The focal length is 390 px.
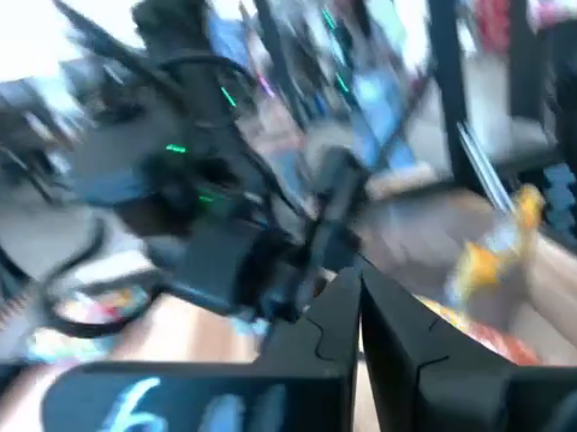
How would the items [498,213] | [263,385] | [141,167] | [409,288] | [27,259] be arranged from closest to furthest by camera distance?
1. [263,385]
2. [141,167]
3. [409,288]
4. [498,213]
5. [27,259]

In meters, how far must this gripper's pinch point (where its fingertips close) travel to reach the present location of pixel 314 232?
0.143

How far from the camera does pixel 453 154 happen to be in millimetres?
642

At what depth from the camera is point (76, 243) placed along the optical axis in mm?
3847

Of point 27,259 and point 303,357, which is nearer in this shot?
point 303,357

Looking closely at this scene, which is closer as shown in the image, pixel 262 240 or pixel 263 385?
pixel 263 385

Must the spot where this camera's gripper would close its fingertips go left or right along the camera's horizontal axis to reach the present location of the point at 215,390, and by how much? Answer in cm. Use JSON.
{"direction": "left", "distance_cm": 2.8}

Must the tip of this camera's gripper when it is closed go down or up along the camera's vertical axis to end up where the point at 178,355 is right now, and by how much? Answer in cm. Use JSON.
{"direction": "down", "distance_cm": 15.3}

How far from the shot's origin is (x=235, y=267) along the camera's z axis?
0.214 meters

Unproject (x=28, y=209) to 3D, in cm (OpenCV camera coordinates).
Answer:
(-344.2, -8.5, 550.9)

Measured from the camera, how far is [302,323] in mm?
71

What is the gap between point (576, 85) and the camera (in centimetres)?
64.7

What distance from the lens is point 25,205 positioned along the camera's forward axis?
550.3 centimetres

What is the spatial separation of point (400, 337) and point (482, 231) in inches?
20.77

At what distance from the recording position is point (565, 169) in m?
0.654

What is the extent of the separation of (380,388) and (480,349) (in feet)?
0.088

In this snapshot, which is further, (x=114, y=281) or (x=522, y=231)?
(x=114, y=281)

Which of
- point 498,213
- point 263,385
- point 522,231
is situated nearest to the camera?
point 263,385

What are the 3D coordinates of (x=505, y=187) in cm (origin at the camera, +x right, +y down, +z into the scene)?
(36.8, -4.8, 62.6)

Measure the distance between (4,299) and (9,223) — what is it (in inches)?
104.09

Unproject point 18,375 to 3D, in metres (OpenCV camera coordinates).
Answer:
(-0.363, 0.216, 0.559)

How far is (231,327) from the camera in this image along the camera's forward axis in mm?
512

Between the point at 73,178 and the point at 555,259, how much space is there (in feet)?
1.581

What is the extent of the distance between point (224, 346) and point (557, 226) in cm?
63.8

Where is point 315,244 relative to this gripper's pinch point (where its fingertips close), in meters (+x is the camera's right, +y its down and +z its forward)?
(-0.003, -0.002, 0.139)

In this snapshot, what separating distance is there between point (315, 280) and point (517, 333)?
24.0 centimetres

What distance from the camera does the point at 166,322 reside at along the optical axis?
572mm
